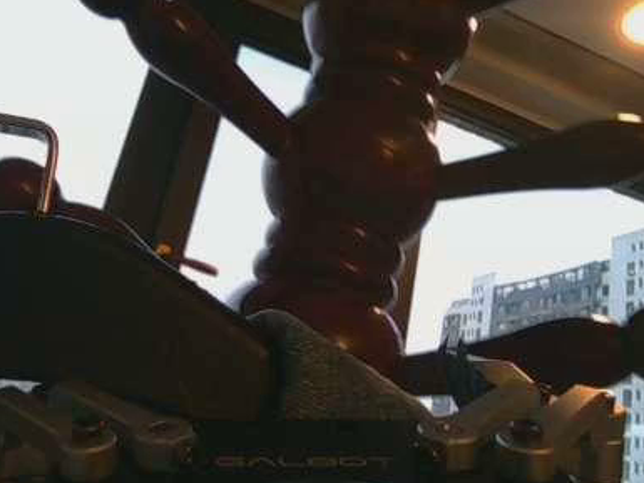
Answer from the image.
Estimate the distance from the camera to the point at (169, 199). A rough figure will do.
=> 4 ft
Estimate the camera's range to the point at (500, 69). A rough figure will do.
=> 5 ft
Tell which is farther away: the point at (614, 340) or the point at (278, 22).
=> the point at (278, 22)
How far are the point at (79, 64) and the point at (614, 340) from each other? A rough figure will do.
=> 4 ft
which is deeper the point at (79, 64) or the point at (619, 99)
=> the point at (619, 99)
